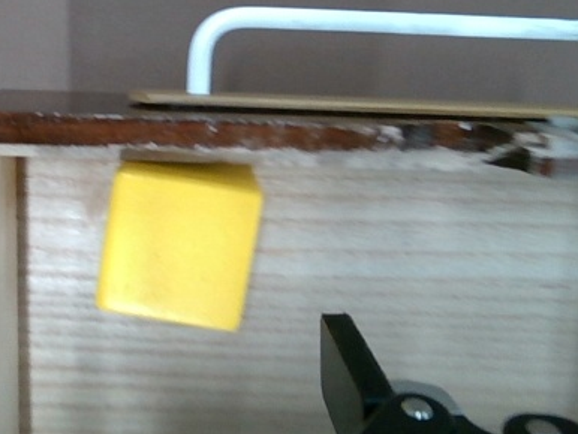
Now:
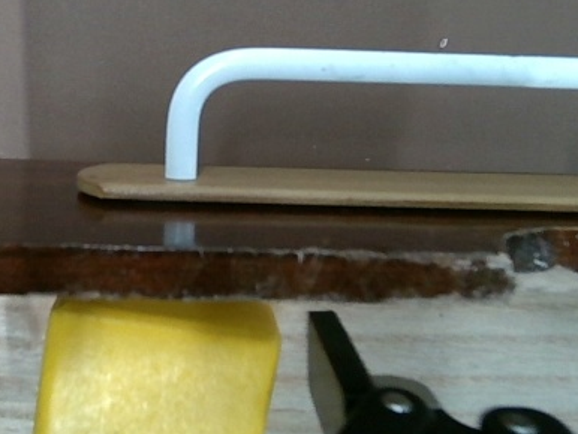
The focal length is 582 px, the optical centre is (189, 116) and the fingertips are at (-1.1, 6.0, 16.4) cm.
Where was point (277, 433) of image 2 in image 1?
[264, 292]
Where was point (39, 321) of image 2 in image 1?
[94, 205]
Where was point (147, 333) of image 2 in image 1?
[178, 182]
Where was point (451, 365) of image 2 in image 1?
[389, 243]
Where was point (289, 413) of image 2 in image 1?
[273, 277]
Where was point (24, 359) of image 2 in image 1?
[82, 235]
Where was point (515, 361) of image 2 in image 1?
[436, 240]
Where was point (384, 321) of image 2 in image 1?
[341, 209]
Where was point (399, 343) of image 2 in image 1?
[351, 226]
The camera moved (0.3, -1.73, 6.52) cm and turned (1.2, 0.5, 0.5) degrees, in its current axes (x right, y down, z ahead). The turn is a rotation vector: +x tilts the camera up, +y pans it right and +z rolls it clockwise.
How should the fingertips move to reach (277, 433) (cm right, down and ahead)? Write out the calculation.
In image 1: (264, 292)
Lens distortion: small
Corrected for the turn = (264, 292) rotated by (-1.2, -0.5, -0.5) degrees = (261, 305)
Disparity in y = 305 - 433 = -128 px
Pixels from centre = 305 - 116 = 189 px
Depth = (focal length × move down - pixels from centre × move ahead) / disparity = (582 × (-1.73) - 189 × 6.52) / (-128) = (-1006.86 - 1232.28) / (-128) = -2239.14 / (-128) = 17.5 cm
Right of the camera ≈ 2.7 cm
Down from the camera ≈ 9.7 cm
From the fingertips = (right, down, depth) - fingertips = (2.7, 9.7, 17.5) - (-1.1, 6.0, 16.4) = (3.8, 3.7, 1.1) cm
Would the fingertips close on that exact spot? no
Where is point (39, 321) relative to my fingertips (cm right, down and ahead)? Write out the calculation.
In image 1: (94, 205)
Lens distortion: small
Corrected for the turn = (94, 205) rotated by (-1.2, -0.5, -0.5) degrees = (89, 219)
Disparity in y = 219 - 321 = -102 px
Pixels from centre = 219 - 116 = 103 px
Depth = (focal length × move down - pixels from centre × move ahead) / disparity = (582 × (-1.73) - 103 × 6.52) / (-102) = (-1006.86 - 671.56) / (-102) = -1678.42 / (-102) = 16.5 cm
Right of the camera = (x - centre x) × depth / focal length = (39 - 189) × 16.5 / 582 = -4.3 cm
Down from the camera = (y - centre y) × depth / focal length = (321 - 116) × 16.5 / 582 = 5.8 cm
From the fingertips = (right, down, depth) - fingertips = (-4.3, 5.8, 16.5) - (-1.1, 6.0, 16.4) = (-3.2, -0.2, 0.1) cm
Would the fingertips close on that exact spot? maybe
